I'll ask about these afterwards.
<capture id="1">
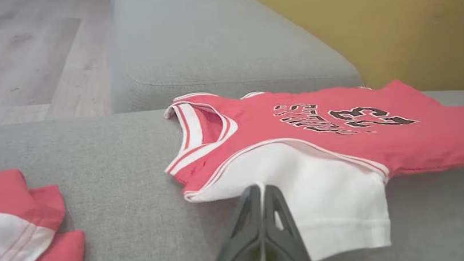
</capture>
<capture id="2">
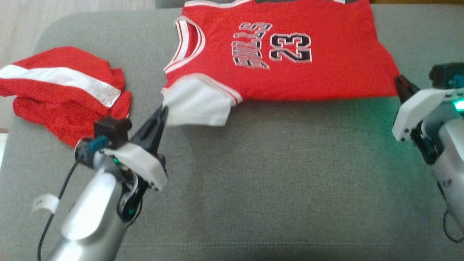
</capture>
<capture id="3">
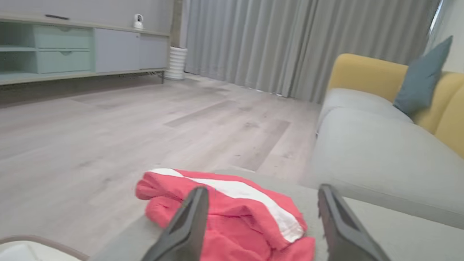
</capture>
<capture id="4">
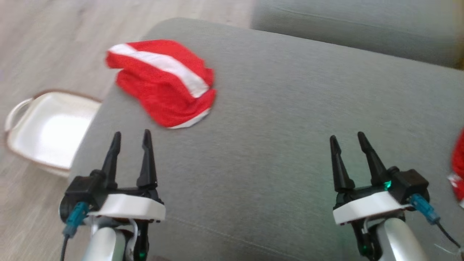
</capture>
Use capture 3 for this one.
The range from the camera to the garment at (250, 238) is 31.3 centimetres.
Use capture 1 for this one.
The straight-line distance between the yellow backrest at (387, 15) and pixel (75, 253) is 73.8 centimetres.
